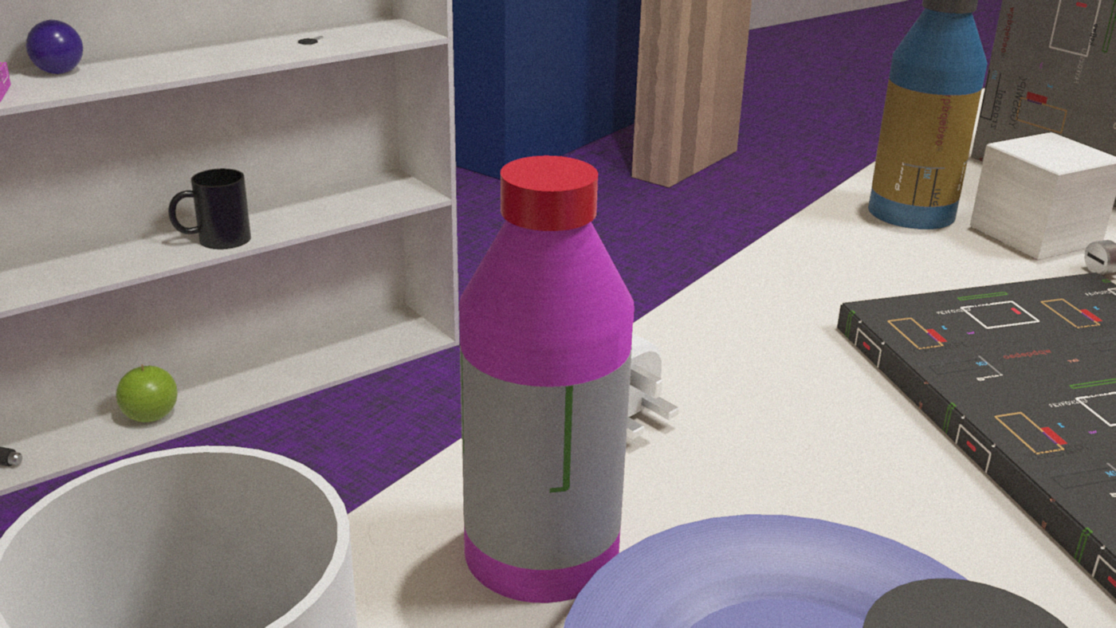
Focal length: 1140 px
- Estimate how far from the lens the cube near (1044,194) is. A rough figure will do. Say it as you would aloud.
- Sixty-four centimetres
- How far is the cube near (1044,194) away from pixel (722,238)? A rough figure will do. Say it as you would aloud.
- One hundred sixty-six centimetres
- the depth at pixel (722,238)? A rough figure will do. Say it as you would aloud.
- Two hundred thirty centimetres
